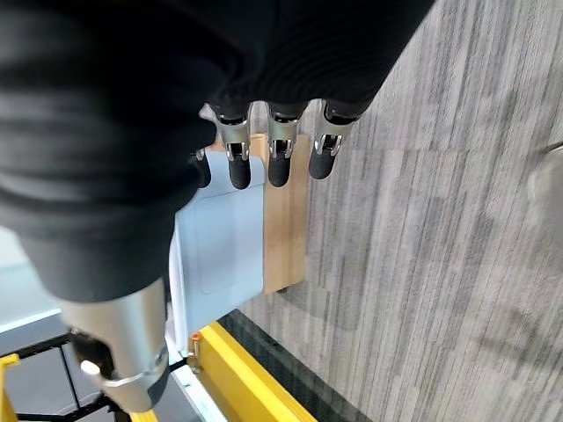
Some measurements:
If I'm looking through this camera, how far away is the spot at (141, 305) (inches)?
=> 2.6 inches
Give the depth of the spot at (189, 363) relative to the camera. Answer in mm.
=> 1202 millimetres
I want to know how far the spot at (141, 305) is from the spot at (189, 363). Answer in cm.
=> 131.3 centimetres
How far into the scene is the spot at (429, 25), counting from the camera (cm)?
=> 47.7 centimetres
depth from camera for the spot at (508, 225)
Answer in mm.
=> 465 millimetres
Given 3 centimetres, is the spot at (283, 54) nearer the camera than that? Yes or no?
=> no
